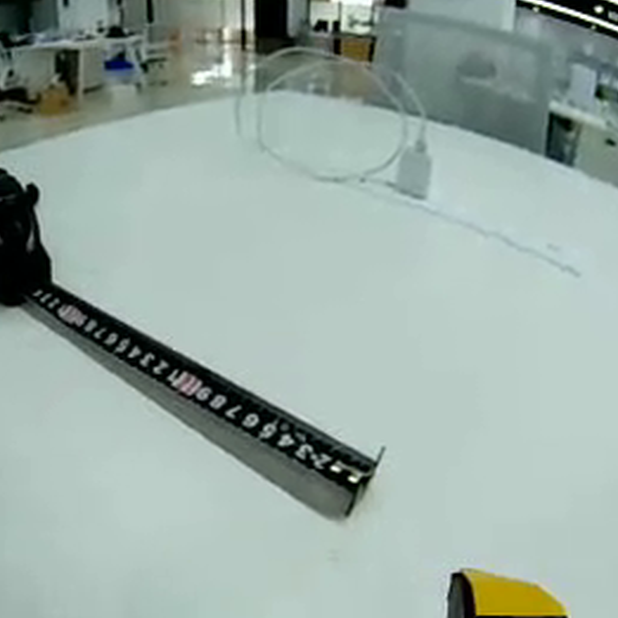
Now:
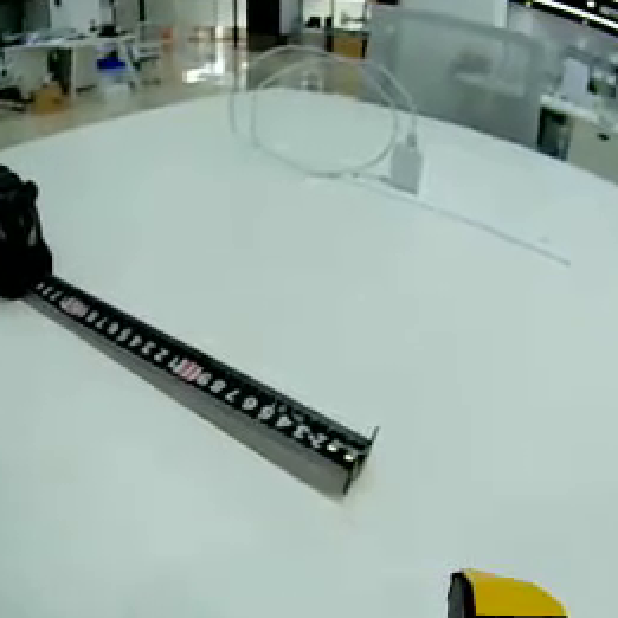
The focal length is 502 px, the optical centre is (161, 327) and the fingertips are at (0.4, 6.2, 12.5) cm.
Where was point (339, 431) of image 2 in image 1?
[343, 452]
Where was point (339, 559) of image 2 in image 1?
[341, 579]
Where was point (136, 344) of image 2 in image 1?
[134, 355]
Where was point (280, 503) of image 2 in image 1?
[280, 521]
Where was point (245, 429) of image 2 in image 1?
[245, 447]
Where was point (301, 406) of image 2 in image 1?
[304, 424]
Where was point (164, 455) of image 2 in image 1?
[161, 472]
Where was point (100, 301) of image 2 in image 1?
[98, 310]
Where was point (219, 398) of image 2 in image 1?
[218, 415]
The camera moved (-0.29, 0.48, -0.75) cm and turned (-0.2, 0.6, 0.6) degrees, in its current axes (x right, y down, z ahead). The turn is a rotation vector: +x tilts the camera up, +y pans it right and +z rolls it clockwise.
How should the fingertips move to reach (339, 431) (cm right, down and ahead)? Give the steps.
In image 1: (343, 452)
Lens distortion: too large to triangulate
Estimated depth ≈ 21.4 cm
Right of the camera ≈ 8.0 cm
Down from the camera ≈ 4.7 cm
From the fingertips = (right, down, depth) - fingertips = (8.0, 4.7, 21.4) - (0.4, 6.2, 12.5) = (7.6, -1.5, 8.9) cm
Is that point where the fingertips would close? no
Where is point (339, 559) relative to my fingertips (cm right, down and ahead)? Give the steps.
In image 1: (341, 579)
Lens distortion: too large to triangulate
Estimated depth ≈ 17.6 cm
Right of the camera ≈ 7.1 cm
Down from the camera ≈ 9.3 cm
From the fingertips = (right, down, depth) - fingertips = (7.1, 9.3, 17.6) - (0.4, 6.2, 12.5) = (6.7, 3.1, 5.1) cm
Is that point where the fingertips would close? no
